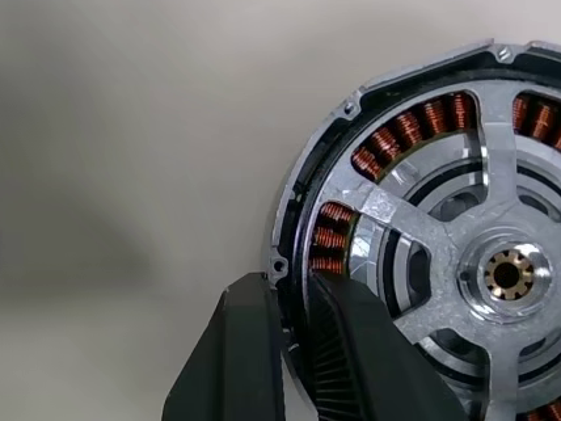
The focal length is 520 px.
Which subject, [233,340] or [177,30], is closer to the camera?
[233,340]

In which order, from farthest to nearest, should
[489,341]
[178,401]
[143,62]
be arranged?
[143,62], [489,341], [178,401]

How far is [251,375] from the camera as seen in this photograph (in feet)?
0.211

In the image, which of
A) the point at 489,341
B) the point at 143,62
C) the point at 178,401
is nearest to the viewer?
the point at 178,401

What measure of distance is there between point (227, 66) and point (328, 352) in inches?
3.38

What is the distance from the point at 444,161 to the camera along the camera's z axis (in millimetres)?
100

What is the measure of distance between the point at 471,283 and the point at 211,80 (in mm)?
80

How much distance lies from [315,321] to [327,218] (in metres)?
0.024

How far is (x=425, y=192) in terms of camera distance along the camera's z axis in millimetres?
100

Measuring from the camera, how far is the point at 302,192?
10.3 centimetres

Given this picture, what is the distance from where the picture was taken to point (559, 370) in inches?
3.87

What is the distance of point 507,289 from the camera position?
0.094m

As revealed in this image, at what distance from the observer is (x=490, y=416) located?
95 millimetres

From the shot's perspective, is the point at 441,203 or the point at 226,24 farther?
the point at 226,24

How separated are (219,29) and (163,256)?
6.3 centimetres

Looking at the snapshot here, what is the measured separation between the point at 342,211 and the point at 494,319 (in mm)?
33

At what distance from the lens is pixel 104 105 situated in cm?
12.6

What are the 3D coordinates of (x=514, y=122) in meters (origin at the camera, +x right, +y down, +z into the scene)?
(0.043, -0.016, 0.101)

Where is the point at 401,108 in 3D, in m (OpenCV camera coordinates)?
(0.022, -0.019, 0.100)

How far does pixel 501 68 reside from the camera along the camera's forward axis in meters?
0.101

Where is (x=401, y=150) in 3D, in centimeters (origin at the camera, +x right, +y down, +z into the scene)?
(2.3, -1.1, 10.2)

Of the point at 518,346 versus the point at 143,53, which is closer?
the point at 518,346

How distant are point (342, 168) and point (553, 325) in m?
0.046
